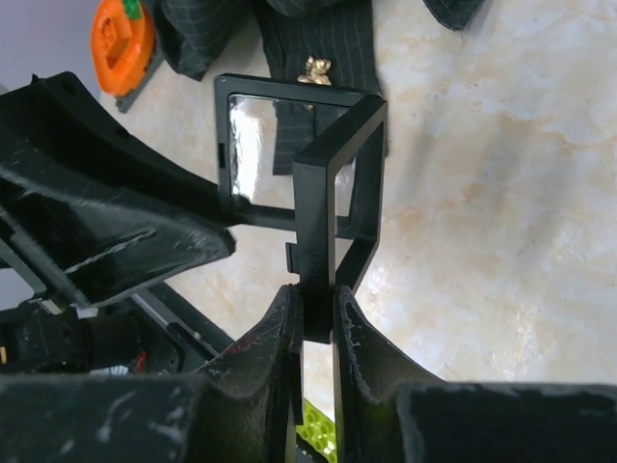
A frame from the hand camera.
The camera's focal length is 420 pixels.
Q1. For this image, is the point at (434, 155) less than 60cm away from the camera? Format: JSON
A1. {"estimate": true}

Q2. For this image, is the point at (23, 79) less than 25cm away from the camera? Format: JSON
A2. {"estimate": false}

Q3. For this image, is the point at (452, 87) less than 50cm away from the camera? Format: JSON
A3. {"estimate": true}

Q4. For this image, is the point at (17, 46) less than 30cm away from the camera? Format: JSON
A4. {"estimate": false}

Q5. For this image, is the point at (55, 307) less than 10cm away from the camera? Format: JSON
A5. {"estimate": false}

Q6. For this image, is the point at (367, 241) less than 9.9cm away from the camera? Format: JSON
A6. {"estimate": false}

